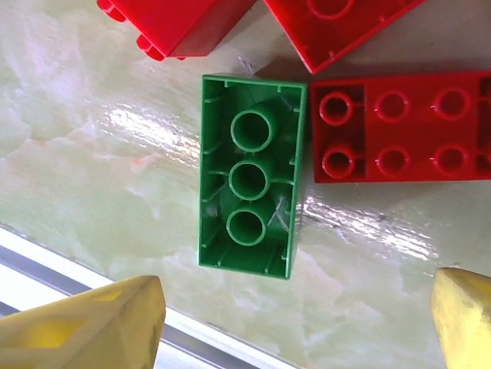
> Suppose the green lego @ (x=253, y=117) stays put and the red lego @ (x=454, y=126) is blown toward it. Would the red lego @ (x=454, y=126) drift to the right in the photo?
No.
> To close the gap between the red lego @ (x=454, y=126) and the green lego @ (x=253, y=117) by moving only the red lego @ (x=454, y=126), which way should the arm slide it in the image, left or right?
Left.
